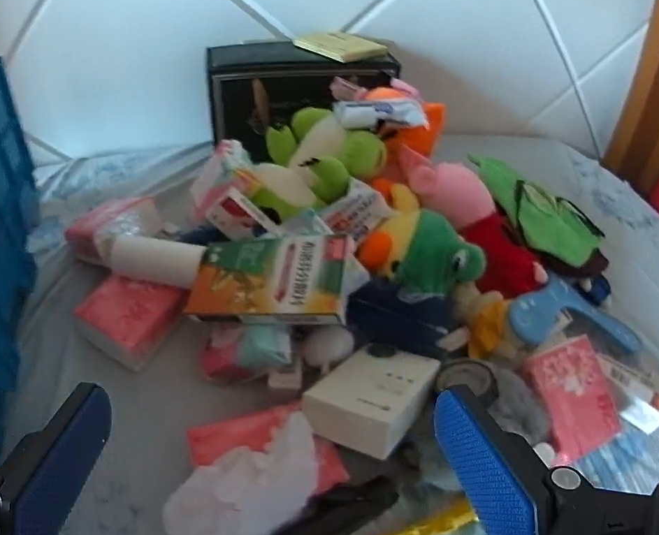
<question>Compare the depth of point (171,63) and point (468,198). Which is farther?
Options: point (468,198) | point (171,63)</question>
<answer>point (171,63)</answer>
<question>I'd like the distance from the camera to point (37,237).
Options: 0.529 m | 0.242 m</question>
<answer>0.529 m</answer>
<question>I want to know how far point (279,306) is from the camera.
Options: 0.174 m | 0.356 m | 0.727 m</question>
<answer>0.356 m</answer>
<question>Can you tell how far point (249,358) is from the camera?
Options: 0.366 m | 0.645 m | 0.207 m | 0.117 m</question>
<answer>0.366 m</answer>
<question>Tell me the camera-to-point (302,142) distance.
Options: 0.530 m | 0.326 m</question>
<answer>0.530 m</answer>
